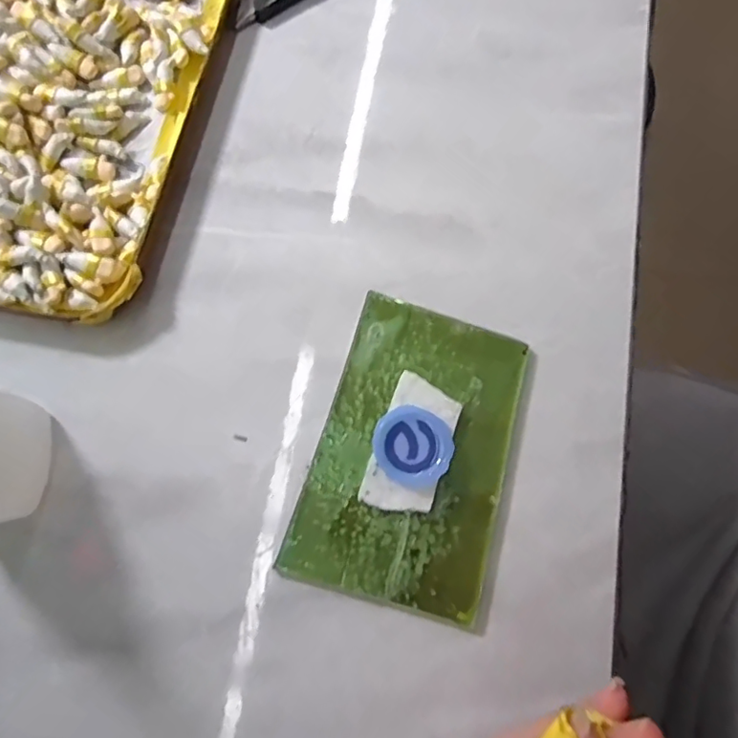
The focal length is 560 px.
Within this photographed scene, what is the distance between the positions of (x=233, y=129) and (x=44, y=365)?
0.403 feet

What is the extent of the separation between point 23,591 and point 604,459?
0.679 ft

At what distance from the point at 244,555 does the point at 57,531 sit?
6.6cm

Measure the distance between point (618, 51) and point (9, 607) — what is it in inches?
12.83

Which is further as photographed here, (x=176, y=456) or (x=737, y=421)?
(x=737, y=421)

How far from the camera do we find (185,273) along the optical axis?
8.62 inches

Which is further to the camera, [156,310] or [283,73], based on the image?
[283,73]

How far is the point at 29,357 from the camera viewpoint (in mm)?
213

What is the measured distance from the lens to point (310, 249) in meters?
0.22

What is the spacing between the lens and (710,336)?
1.12 m

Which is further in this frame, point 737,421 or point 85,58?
point 737,421

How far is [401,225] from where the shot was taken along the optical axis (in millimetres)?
227

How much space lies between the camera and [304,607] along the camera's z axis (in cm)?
19.0

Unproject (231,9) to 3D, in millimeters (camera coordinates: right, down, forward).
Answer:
(-60, -158, 247)

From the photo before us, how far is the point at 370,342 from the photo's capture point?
212mm

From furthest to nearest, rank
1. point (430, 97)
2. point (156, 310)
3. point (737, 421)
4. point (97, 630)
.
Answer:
point (737, 421) > point (430, 97) > point (156, 310) > point (97, 630)

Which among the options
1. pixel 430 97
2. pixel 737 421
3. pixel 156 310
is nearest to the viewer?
pixel 156 310

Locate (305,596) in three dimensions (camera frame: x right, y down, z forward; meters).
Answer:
(-0.022, 0.077, 0.191)

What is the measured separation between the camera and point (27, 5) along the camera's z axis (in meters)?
0.23

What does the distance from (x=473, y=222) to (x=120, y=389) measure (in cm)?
15.3

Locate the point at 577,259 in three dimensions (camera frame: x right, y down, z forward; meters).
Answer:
(0.083, -0.043, 0.223)

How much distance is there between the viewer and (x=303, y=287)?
0.712ft

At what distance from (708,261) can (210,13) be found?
3.558ft
